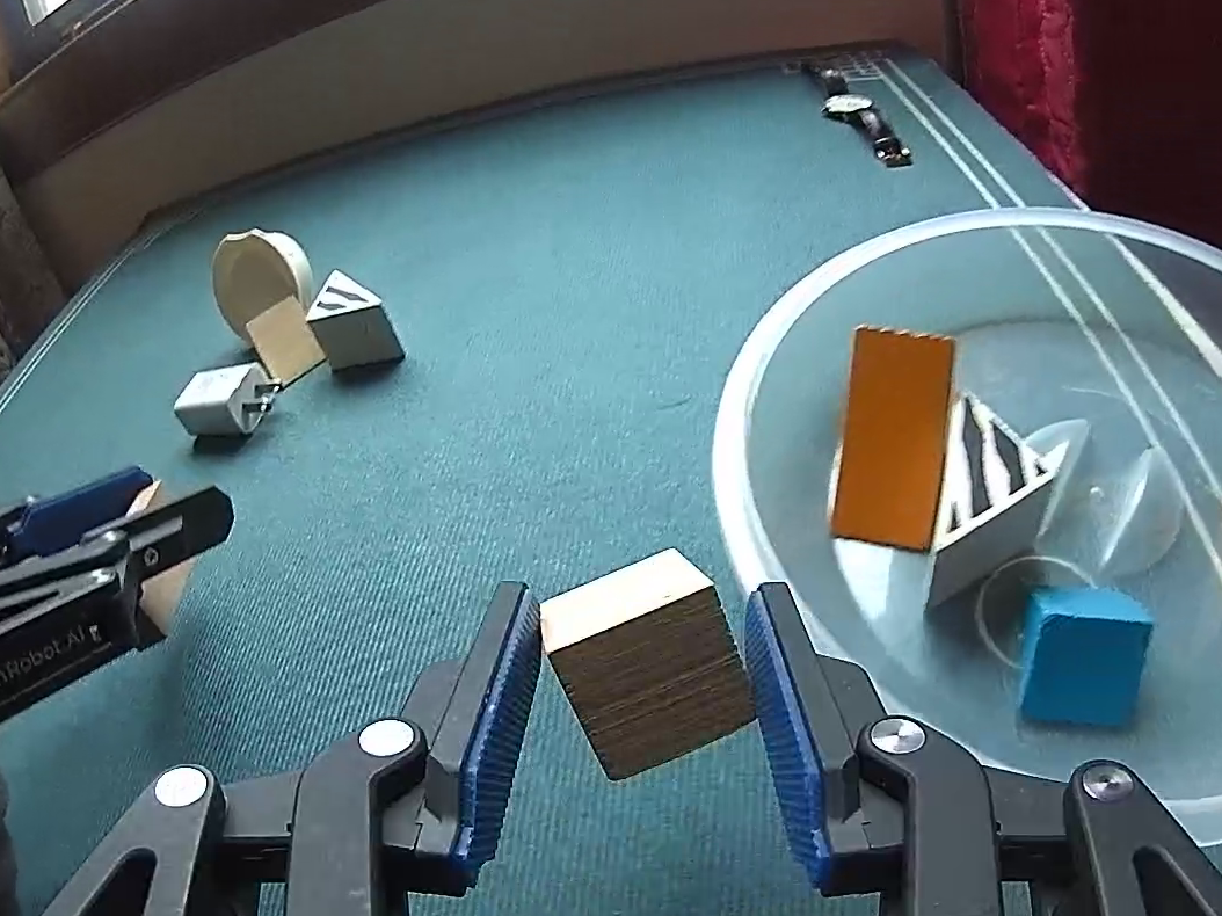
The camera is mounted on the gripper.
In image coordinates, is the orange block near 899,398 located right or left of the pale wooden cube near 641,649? right
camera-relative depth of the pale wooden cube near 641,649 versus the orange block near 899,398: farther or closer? closer
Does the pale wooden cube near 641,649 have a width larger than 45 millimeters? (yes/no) no
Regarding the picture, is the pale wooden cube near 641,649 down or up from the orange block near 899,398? down
